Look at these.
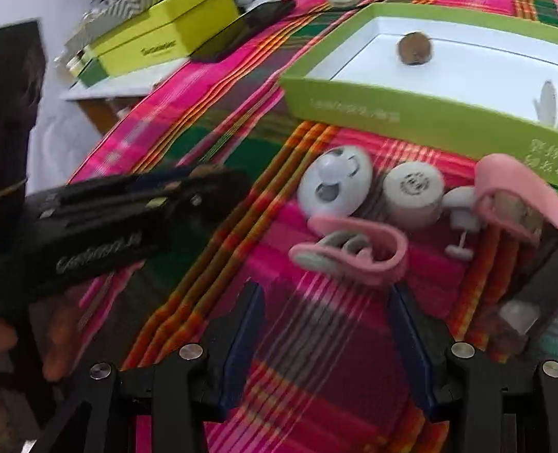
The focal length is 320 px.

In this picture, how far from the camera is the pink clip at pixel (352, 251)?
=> 127 millimetres
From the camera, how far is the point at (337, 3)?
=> 337 millimetres
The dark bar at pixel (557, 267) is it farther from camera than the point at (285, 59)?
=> nope
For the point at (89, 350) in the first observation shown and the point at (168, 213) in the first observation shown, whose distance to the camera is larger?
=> the point at (89, 350) in the first observation shown
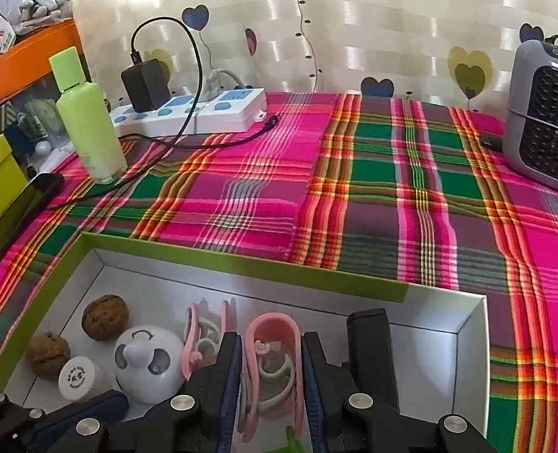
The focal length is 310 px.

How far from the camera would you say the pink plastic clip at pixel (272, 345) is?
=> 124 millimetres
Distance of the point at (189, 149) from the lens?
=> 316 millimetres
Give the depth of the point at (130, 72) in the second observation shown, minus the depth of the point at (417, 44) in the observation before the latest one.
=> 138 millimetres
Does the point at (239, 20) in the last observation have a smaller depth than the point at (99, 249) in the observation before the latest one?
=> nope
